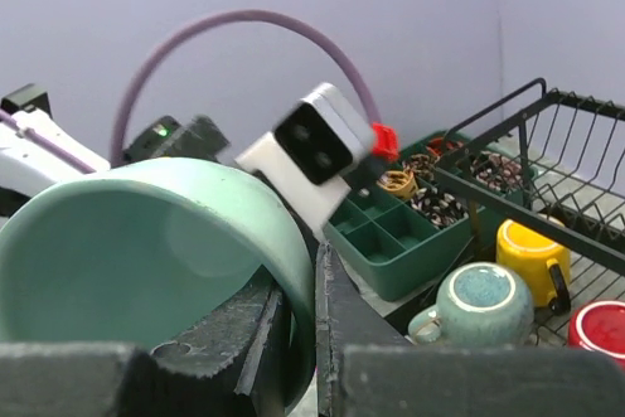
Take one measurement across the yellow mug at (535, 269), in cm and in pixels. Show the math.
Real size: about 9.0 cm
Endpoints: (496, 249), (568, 286)
Size in the image = sqrt((568 - 496)^2 + (286 - 249)^2) = 81 px
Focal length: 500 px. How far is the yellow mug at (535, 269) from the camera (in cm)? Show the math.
Depth = focal length * real size / size in the image = 500 * 9.0 / 81 = 55.6 cm
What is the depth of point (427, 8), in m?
0.869
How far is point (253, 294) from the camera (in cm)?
10.3
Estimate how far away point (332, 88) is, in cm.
25.0
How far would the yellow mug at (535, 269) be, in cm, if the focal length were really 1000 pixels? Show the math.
Depth = focal length * real size / size in the image = 1000 * 9.0 / 81 = 111.1 cm
